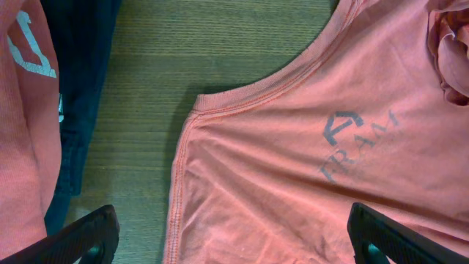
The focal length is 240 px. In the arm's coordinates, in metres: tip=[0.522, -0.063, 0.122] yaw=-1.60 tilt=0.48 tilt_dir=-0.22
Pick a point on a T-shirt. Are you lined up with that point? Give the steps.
T-shirt: pixel (339, 134)
Going straight down, the gripper lands at: (220, 170)
Gap right in the picture ≈ 0.117 m
Gap up in the picture ≈ 0.034 m
Picture right, in the arm's axes = (cos(yaw), sin(yaw)) = (cos(-1.60), sin(-1.60)) = (-0.029, -1.000)
Picture up, in the arm's axes = (-sin(yaw), cos(yaw)) = (1.000, -0.029)
Move = gap right * picture right + gap up * picture up = 0.117 * (-0.029, -1.000) + 0.034 * (1.000, -0.029) = (0.031, -0.118) m
New position = tip + move = (0.522, -0.063) + (0.031, -0.118) = (0.553, -0.181) m
Distance to move = sqrt(0.031^2 + (-0.118)^2) = 0.122 m
Lined up (within 0.02 m)? 0.122 >= 0.02, so no
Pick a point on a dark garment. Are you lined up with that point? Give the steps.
Dark garment: pixel (80, 18)
Going straight down, the gripper lands at: (220, 170)
Gap right in the picture ≈ -0.102 m
Gap up in the picture ≈ 0.116 m
Picture right, in the arm's axes = (cos(yaw), sin(yaw)) = (cos(-1.60), sin(-1.60)) = (-0.029, -1.000)
Picture up, in the arm's axes = (-sin(yaw), cos(yaw)) = (1.000, -0.029)
Move = gap right * picture right + gap up * picture up = -0.102 * (-0.029, -1.000) + 0.116 * (1.000, -0.029) = (0.119, 0.099) m
New position = tip + move = (0.522, -0.063) + (0.119, 0.099) = (0.641, 0.036) m
Distance to move = sqrt(0.119^2 + 0.099^2) = 0.155 m
Lined up (within 0.02 m)? 0.155 >= 0.02, so no
